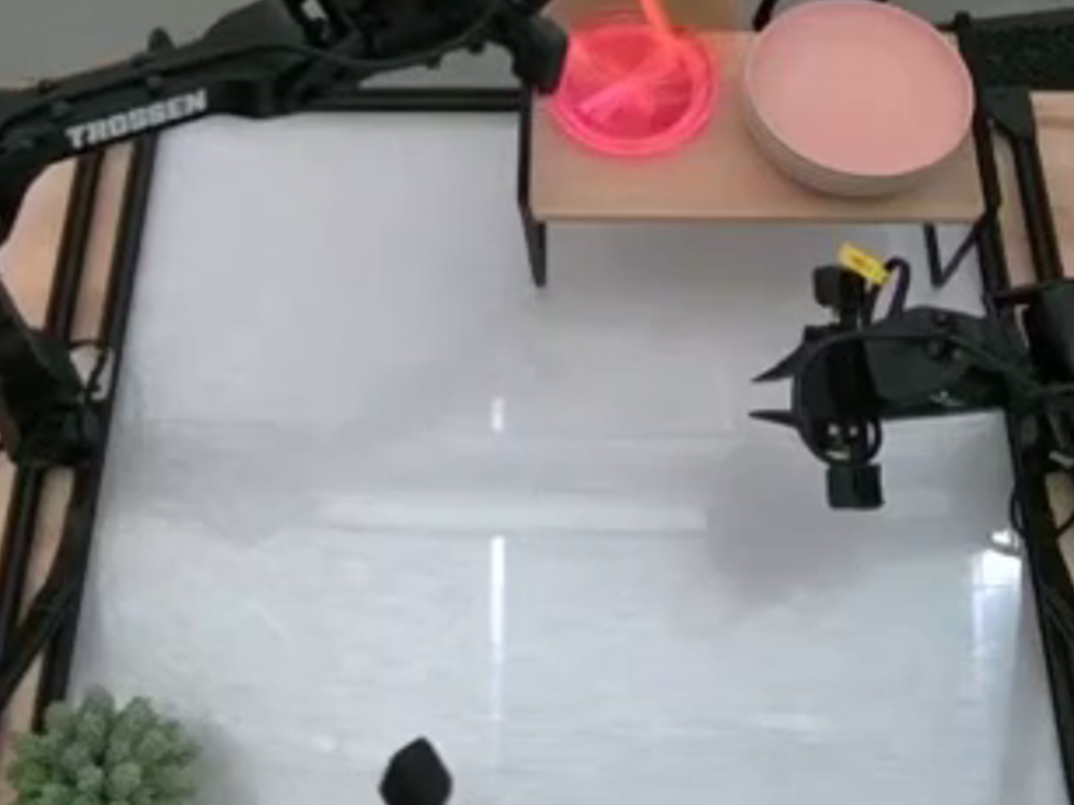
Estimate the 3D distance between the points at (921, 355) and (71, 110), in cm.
55.7
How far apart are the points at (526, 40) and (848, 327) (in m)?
0.33
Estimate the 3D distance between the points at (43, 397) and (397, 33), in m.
0.42
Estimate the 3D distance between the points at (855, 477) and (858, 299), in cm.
13.8
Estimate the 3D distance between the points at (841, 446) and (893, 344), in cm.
13.8
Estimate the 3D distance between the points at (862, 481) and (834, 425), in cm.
6.8
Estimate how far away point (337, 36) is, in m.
0.75
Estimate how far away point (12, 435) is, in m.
0.95
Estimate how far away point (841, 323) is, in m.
0.85
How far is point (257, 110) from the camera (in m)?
0.75
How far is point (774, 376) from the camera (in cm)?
87.8
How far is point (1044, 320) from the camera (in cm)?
73.4
